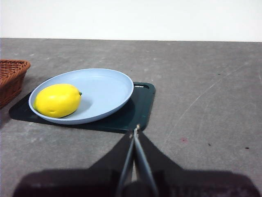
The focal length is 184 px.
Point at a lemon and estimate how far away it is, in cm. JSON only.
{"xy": [57, 100], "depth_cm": 30.1}
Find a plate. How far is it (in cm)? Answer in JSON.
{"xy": [108, 88], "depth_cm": 40.0}
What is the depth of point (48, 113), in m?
0.304
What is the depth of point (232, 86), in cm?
41.5
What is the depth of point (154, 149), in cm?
9.7
